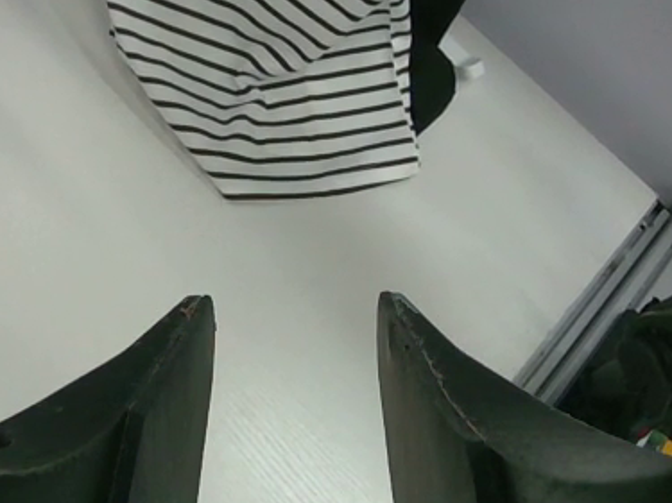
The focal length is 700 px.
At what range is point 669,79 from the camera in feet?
2.40

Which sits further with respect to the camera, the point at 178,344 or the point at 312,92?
the point at 312,92

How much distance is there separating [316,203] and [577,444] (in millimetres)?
549

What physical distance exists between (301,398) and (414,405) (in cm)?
44.1

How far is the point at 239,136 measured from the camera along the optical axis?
61.7 centimetres

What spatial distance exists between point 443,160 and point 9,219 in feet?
1.31

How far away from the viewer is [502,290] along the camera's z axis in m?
0.65

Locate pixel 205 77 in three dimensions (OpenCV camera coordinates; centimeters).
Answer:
(-11.6, -15.4, 60.8)

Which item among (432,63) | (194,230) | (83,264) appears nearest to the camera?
(83,264)

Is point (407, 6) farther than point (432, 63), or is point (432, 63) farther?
point (432, 63)

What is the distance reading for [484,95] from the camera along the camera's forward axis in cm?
75.5

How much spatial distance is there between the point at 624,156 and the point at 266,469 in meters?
0.56

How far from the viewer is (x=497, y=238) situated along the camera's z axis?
671mm

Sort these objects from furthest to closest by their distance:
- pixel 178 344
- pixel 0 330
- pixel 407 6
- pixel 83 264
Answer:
pixel 407 6, pixel 83 264, pixel 0 330, pixel 178 344

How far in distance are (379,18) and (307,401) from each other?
33.4 centimetres

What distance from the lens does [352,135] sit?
0.64m

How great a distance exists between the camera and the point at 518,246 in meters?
0.68

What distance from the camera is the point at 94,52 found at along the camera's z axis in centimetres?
60.8

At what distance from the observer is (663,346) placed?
0.52m

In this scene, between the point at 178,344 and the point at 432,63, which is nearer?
the point at 178,344

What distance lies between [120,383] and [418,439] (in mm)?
42

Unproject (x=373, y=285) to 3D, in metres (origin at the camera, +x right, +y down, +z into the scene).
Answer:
(0.031, 0.028, 0.601)

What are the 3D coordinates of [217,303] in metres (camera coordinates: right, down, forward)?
(-0.093, 0.040, 0.544)
